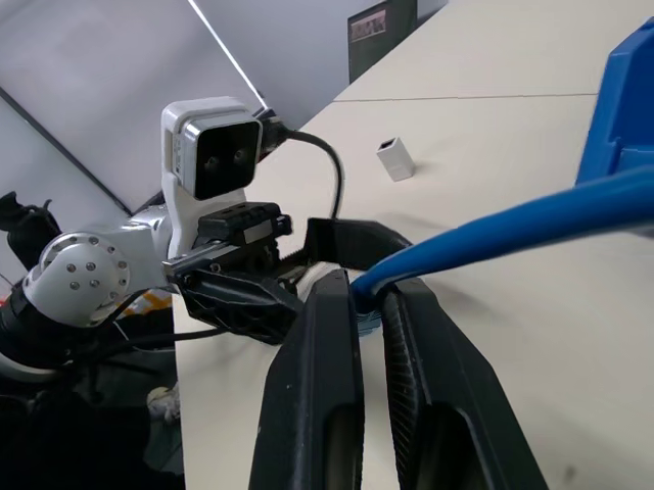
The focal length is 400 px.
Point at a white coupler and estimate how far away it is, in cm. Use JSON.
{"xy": [395, 159], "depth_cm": 34.4}
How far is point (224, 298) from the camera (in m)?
0.179
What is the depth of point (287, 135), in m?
0.241
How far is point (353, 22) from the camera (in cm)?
119.9
